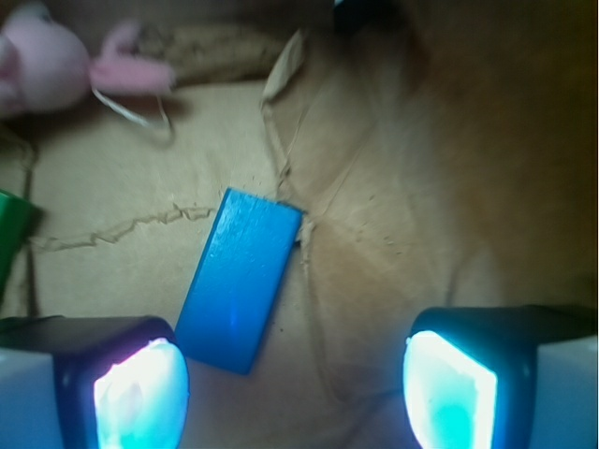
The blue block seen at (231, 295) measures 2.8 cm across.
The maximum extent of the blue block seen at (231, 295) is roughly 6.0 cm.
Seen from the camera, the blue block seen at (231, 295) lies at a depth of 10.7 cm.
